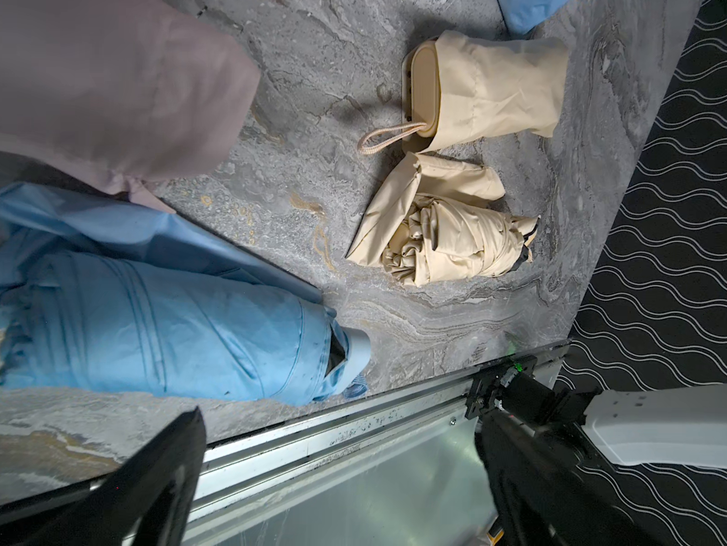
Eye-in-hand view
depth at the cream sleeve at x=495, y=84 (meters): 0.210
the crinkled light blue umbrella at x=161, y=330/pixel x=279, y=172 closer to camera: crinkled light blue umbrella at x=161, y=330
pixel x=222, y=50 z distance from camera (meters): 0.098
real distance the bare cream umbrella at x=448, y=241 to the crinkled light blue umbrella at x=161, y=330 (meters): 0.176
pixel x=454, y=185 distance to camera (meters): 0.275
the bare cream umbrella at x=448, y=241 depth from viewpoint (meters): 0.215
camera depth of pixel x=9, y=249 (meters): 0.113
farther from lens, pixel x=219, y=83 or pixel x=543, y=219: pixel x=543, y=219
